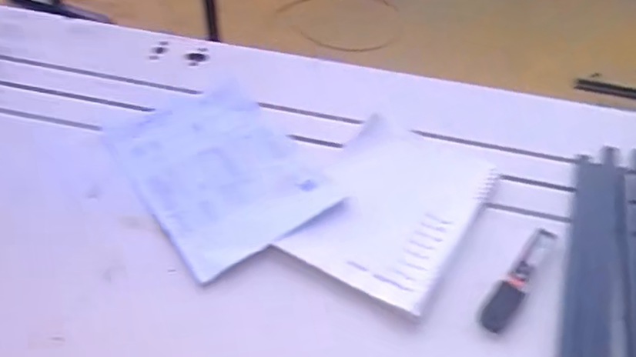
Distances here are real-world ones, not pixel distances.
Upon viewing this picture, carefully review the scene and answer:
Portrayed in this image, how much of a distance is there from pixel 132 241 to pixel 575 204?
555mm

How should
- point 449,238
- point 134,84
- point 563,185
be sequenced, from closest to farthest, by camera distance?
point 449,238 < point 563,185 < point 134,84

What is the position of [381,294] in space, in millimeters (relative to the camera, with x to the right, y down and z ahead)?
(70, 128, 664)

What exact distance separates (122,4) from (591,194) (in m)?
2.303

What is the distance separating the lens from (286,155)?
809 mm

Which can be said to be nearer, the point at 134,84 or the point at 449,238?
the point at 449,238

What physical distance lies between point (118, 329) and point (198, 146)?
270 mm

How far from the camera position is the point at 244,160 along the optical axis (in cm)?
80.0

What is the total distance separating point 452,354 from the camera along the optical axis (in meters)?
0.627

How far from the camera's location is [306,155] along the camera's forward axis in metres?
0.812

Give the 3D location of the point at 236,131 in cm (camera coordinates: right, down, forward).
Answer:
(-11.3, -6.5, 83.4)

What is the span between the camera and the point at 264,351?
2.115 ft

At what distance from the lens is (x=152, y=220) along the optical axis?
73.3 centimetres

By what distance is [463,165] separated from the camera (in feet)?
2.609

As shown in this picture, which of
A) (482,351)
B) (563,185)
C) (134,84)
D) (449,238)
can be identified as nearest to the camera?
(482,351)

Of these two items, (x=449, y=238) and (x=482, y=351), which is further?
(x=449, y=238)

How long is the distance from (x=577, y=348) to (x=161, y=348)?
443mm

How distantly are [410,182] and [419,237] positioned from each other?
8.0 centimetres

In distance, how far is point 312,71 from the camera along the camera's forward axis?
936 mm

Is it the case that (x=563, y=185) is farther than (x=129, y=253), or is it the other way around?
(x=563, y=185)

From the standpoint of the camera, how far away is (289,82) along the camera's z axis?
0.929 metres

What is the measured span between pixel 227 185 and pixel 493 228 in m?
0.337

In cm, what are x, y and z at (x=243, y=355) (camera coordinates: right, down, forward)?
(-8.0, 19.0, 64.4)
